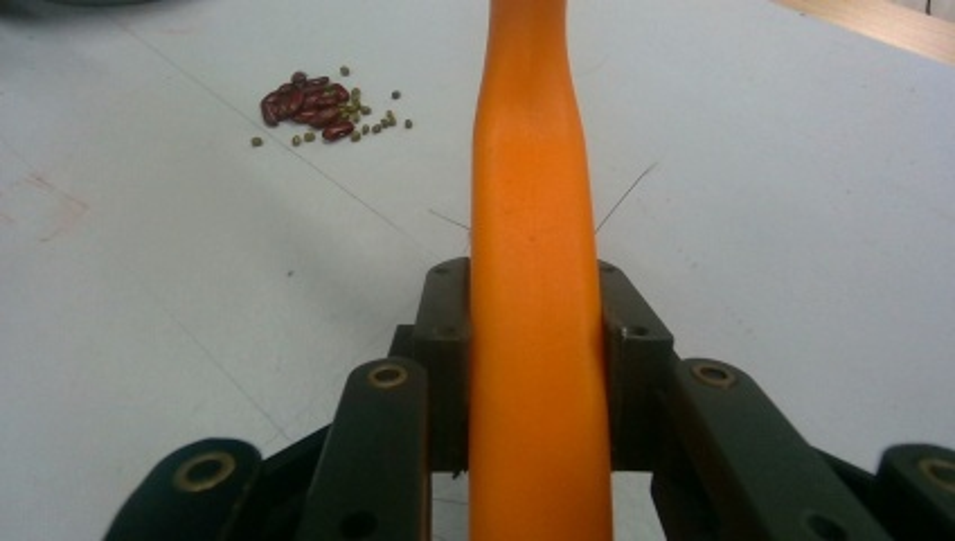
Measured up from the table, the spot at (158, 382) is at 0.000 metres.
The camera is 0.181 metres above the table.
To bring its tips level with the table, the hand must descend 0.082 metres.
